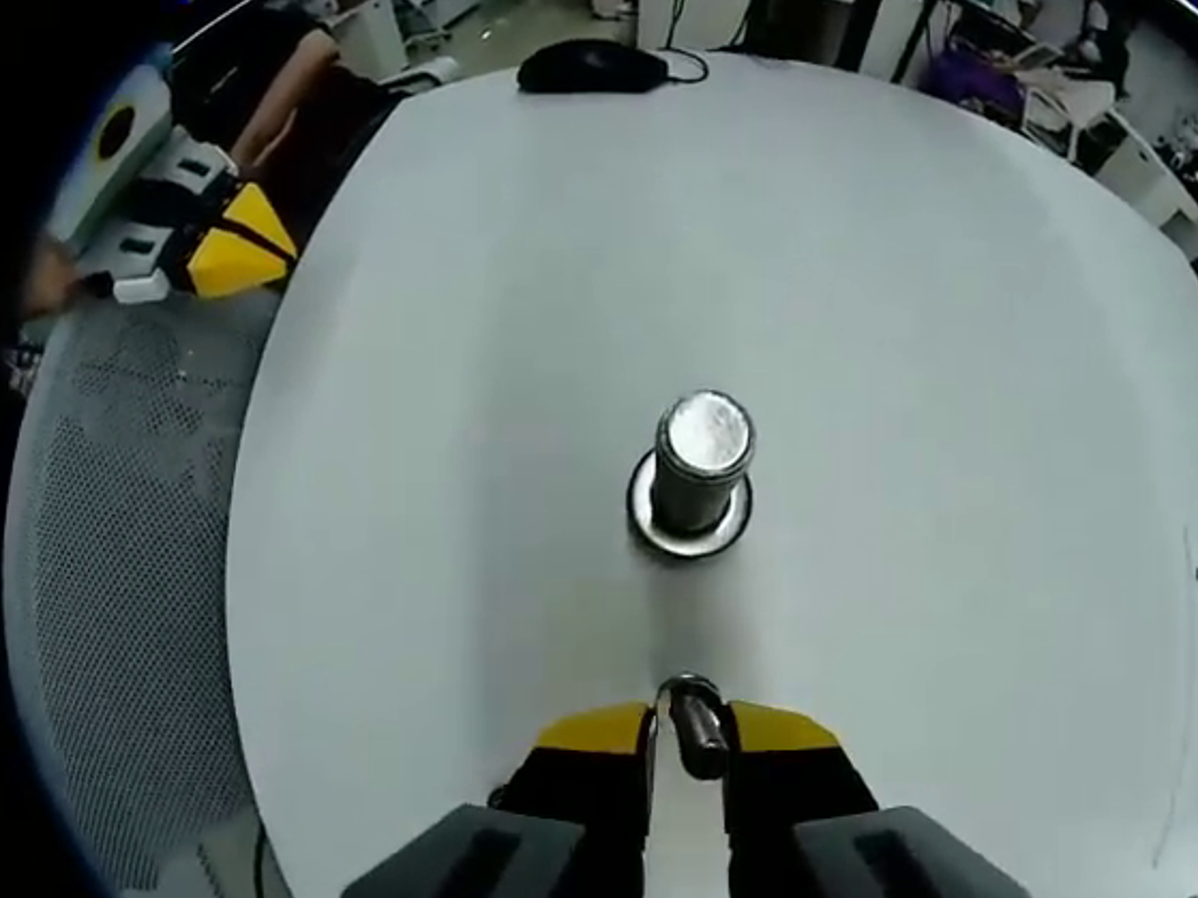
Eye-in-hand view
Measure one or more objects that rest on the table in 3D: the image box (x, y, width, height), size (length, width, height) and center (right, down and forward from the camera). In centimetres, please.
silver metal cylinder: [652, 390, 102, 146]; [1.8, 1.8, 6.8]; [2.2, 1.0, 11.0] cm

